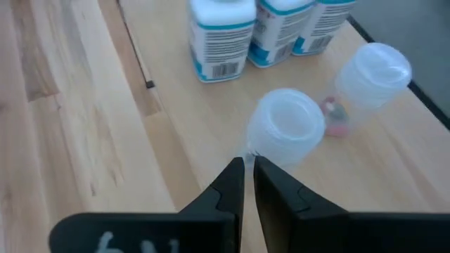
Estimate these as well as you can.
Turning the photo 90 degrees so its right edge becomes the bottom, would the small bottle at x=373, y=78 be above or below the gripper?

below

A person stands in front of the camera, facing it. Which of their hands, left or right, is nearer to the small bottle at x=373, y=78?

left

